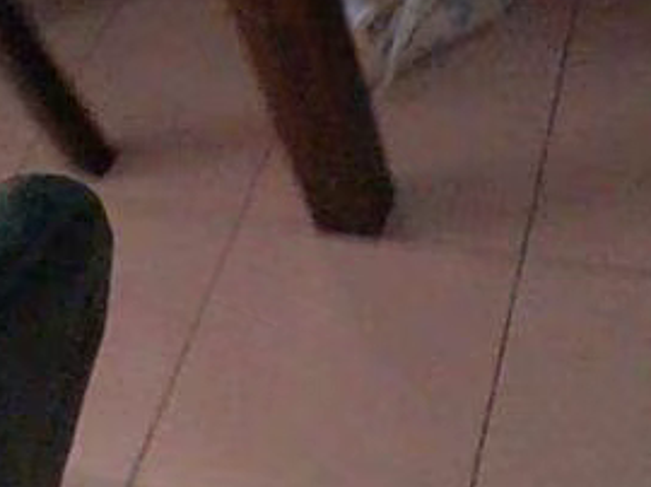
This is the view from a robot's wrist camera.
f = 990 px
The point at x=579, y=3 or the point at x=319, y=54: which one is nearer the camera? Tell me briefly.
Going with the point at x=319, y=54.

i need the depth for the point at x=570, y=107
(in millimetres) Tell me briefly.
Approximately 943 millimetres.

I'd like the distance from the camera to the point at x=505, y=78. (in millimetres) Answer in a sentence.
It's 981 millimetres away.

What's the distance from my viewpoint to the point at x=307, y=104 in millimetres? Tell me briefly.
785 millimetres or so.

I wonder if the point at x=333, y=25 is further away from the camera than the point at x=589, y=172.
no

how far the point at x=589, y=172 from the point at x=579, y=3
(in millimetres) Answer in a sentence.
They're about 223 millimetres apart.

